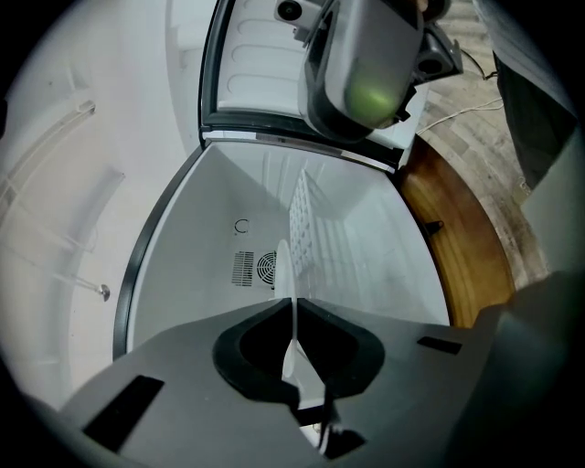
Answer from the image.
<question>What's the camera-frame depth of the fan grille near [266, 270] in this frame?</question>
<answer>337 millimetres</answer>
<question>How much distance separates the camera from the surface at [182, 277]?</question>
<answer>173 millimetres</answer>
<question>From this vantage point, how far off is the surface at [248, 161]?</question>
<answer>297 millimetres</answer>
